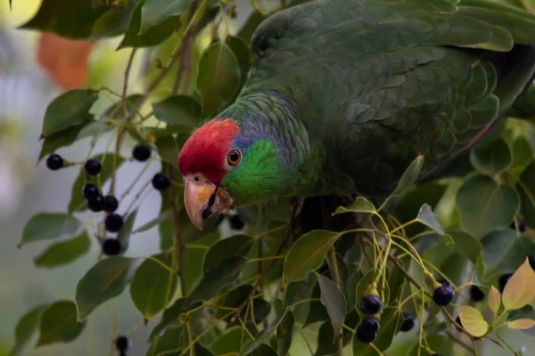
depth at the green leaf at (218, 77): 66.0 cm
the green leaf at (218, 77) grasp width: 2.7 cm
